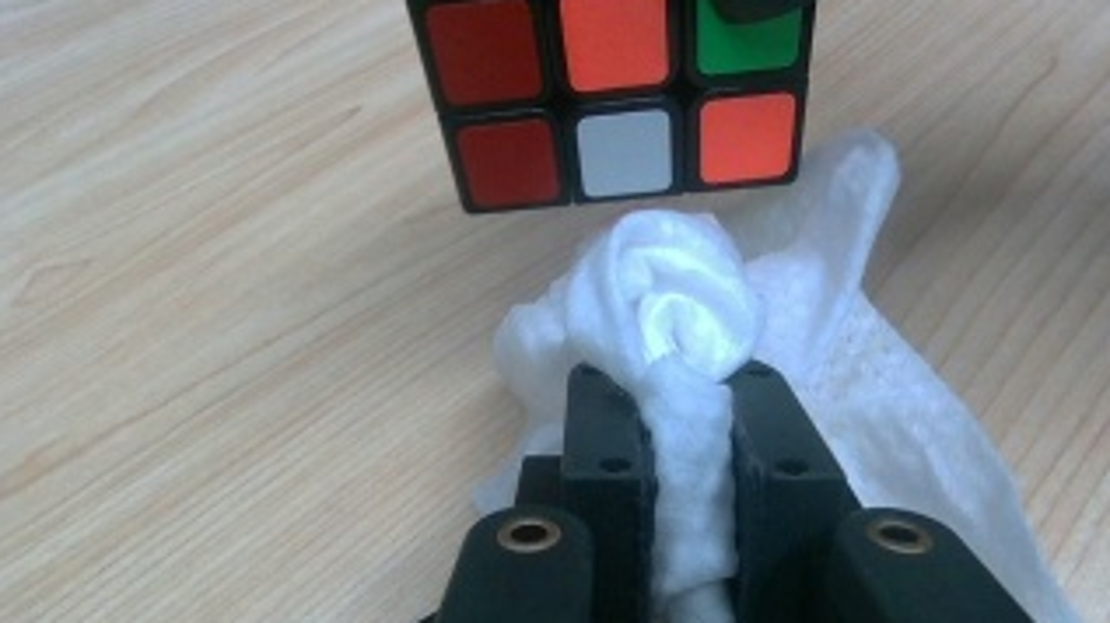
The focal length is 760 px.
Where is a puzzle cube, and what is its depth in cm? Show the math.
Pixel: (618, 96)
Edge pixels: (432, 92), (803, 92)
Apparent span = 803 − 432 = 371 px
True span ≈ 5.4 cm
Depth = focal length × true span / apparent span = 760 × 5.4 / 371 = 11.1 cm
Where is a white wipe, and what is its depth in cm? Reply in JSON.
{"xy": [663, 313], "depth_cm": 9.8}
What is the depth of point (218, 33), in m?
0.280
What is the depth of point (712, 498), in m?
0.085
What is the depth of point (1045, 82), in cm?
23.5
